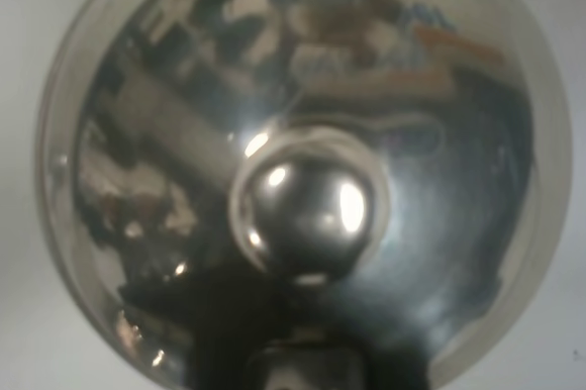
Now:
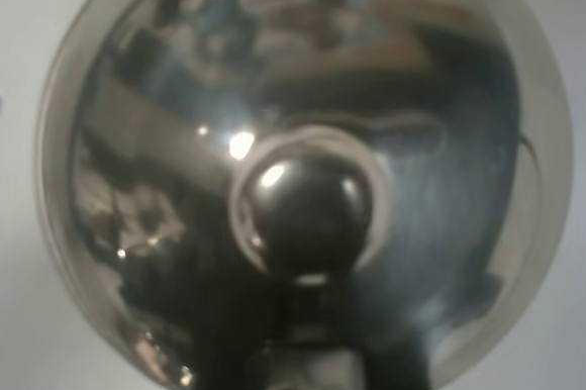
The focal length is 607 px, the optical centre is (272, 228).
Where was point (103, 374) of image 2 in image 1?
[8, 383]
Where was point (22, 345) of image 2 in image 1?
out of view
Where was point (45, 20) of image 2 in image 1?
out of view
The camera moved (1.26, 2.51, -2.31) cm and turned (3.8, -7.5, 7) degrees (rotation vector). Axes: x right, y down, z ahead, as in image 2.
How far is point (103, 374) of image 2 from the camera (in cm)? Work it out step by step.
Same point in image 1: (8, 383)
Lens distortion: small
Corrected for the turn = (8, 383) rotated by (-3.8, 7.5, -7) degrees = (116, 444)
Parallax in y = 444 - 374 = 70 px
Pixels from centre = 444 - 228 = 216 px
Depth = (focal length * move down - pixels from centre * move ahead) / parallax = (607 * 2.51 - 216 * (-2.31)) / 70 = (1523.57 - (-498.96)) / 70 = 2022.53 / 70 = 28.9 cm
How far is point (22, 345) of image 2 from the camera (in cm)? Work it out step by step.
Same point in image 1: out of view, so can't triangulate
Depth ~ 25.0 cm
